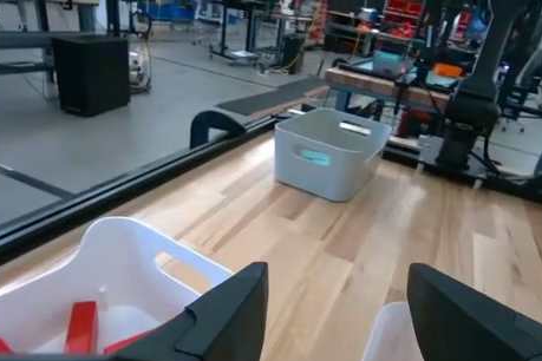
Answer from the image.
What about the red block at (83, 325), within 10 centimetres of the jaw tips? no
